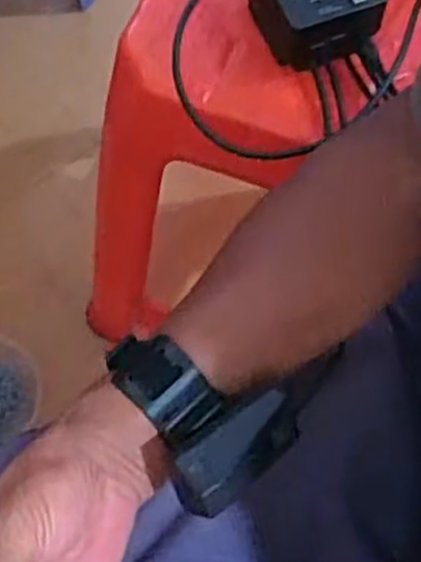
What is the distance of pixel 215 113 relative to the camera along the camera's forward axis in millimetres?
571

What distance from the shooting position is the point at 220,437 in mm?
392

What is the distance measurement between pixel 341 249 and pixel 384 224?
0.025 metres

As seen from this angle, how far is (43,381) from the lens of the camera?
0.933 metres

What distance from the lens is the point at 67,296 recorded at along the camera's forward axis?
963mm

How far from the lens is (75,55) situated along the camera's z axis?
1.086 m

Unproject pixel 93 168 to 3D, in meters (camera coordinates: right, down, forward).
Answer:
(-0.148, -0.142, 1.018)

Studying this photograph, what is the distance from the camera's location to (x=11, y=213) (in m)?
1.003

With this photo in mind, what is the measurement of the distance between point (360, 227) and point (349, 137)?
0.048m

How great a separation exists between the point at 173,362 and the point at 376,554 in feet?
0.636

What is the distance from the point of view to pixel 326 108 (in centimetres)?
56.6

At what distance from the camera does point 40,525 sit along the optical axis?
35.2cm

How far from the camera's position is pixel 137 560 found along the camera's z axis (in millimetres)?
411

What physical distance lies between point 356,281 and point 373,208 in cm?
4.0

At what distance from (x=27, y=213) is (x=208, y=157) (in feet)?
1.529

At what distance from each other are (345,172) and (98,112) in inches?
27.70

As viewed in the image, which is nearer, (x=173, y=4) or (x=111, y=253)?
(x=173, y=4)

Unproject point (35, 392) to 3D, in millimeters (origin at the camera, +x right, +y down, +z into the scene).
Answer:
(-200, 127, 928)

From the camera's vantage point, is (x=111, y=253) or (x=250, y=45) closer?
(x=250, y=45)

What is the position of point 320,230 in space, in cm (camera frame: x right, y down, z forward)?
(5.5, -2.6, 41.5)
